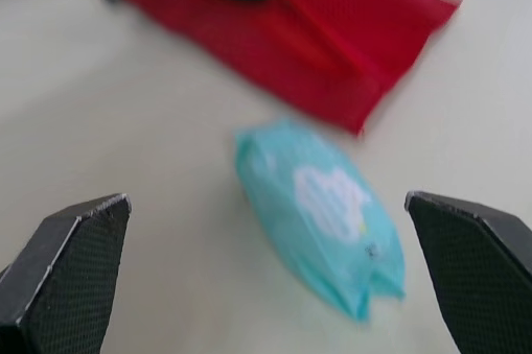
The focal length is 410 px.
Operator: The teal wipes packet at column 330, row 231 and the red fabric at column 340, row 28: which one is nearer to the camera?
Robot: teal wipes packet
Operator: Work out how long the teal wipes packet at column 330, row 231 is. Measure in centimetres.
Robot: 9
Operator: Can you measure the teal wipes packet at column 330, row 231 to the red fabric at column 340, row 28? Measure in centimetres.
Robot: 19
